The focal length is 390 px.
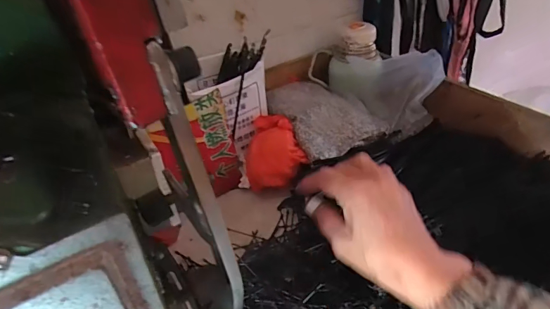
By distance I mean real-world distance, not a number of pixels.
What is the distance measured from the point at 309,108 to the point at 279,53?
0.163m

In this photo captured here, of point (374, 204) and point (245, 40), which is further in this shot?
point (245, 40)

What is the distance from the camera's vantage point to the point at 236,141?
22.48 inches

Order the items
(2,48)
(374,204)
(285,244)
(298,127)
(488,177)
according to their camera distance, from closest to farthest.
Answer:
(2,48) → (374,204) → (488,177) → (285,244) → (298,127)

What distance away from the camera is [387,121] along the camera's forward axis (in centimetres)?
57.1

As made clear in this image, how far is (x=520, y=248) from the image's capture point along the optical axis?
39.7 cm

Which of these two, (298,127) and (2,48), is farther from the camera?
(298,127)

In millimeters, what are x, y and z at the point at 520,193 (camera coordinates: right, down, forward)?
(256, 41, 408)

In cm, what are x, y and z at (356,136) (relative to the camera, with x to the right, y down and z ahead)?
(11.3, -2.5, 54.2)

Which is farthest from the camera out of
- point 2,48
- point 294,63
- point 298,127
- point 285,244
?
point 294,63

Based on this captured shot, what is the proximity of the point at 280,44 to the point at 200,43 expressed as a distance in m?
0.162

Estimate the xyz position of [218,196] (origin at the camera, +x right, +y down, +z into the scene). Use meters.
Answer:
(-0.081, 0.059, 0.557)

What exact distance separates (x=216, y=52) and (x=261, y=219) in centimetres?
25.2

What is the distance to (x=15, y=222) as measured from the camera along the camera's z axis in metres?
0.140

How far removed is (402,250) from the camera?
28.9 cm

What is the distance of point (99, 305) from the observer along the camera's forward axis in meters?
0.159

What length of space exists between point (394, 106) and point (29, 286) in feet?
1.735

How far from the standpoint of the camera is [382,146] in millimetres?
561

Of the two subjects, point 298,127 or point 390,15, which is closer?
point 298,127

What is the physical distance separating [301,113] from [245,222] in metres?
0.168

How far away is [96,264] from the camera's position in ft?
0.497

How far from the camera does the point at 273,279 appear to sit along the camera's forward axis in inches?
16.60

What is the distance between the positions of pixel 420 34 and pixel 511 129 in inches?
11.80
